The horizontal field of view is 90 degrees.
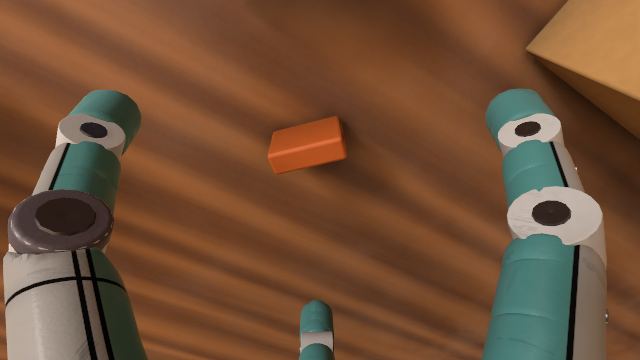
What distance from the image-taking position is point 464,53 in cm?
14.7

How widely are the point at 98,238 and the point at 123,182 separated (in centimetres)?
14.7

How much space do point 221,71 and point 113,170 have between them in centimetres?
9.0

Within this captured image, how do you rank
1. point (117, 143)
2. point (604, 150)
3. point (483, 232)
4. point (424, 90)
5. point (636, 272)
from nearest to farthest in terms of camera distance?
point (117, 143) → point (424, 90) → point (604, 150) → point (483, 232) → point (636, 272)

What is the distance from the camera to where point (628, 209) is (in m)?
0.20

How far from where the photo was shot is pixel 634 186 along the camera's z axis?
192mm

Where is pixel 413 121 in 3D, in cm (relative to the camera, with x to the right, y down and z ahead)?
(4.8, -3.0, 16.6)

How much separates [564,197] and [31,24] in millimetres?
200

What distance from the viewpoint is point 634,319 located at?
0.27 metres

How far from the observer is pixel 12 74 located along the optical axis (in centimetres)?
15.0

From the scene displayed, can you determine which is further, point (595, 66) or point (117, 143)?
point (595, 66)

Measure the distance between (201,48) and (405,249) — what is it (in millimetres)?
172

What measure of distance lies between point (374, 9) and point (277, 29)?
0.139ft

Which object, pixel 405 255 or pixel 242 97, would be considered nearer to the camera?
pixel 242 97

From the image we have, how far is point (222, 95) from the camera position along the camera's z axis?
15.7 centimetres

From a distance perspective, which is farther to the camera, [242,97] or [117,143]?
[242,97]

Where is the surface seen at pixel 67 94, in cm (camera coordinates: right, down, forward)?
(-12.2, -4.1, 15.6)

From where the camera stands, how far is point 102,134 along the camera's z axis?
7.8cm

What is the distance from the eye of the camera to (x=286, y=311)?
0.851 ft

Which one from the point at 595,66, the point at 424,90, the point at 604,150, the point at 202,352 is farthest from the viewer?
the point at 202,352

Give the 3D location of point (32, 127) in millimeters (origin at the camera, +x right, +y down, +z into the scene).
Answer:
(-148, -27, 165)

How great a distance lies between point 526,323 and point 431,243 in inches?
6.88

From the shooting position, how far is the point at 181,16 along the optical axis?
13.7 centimetres
